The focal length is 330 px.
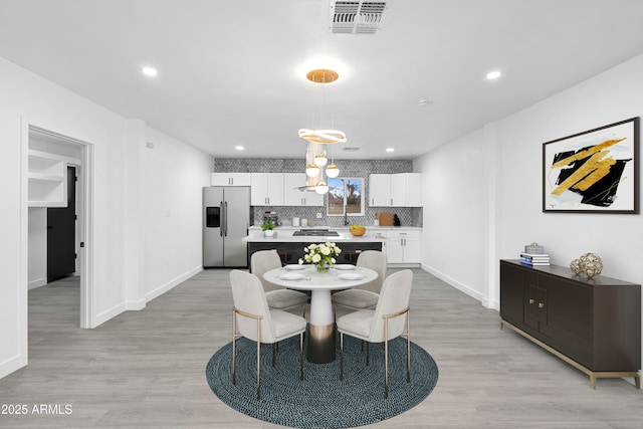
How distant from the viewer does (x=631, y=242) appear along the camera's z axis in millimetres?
2631

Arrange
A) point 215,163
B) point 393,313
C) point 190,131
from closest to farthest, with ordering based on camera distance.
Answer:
point 393,313
point 190,131
point 215,163

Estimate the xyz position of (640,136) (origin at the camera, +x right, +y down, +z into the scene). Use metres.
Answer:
(2.46, -0.61, 2.57)

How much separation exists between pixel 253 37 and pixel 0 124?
216 centimetres

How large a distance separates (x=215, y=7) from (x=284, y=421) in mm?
2582

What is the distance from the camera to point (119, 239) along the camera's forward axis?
427 cm

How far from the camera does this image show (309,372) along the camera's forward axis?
9.02ft

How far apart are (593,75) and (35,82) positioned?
4956 millimetres

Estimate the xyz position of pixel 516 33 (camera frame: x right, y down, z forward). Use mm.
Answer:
(1321, -1222, 2250)

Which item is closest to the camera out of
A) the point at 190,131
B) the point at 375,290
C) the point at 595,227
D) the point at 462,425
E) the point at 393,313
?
the point at 462,425

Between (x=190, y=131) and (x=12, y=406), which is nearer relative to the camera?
(x=12, y=406)

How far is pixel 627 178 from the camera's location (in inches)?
104

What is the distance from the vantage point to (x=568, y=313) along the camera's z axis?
2.77 meters

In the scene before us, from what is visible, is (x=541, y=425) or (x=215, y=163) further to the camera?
(x=215, y=163)

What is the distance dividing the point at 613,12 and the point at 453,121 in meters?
2.47

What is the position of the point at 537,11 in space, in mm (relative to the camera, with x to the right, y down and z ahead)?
(1299, -1223, 2006)

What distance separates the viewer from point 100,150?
3918mm

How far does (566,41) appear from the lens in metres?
2.35

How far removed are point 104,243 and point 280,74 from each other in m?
2.93

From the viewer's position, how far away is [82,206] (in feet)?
12.3

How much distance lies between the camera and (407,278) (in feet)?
8.45

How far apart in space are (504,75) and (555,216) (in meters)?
1.55

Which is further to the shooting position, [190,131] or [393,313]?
[190,131]
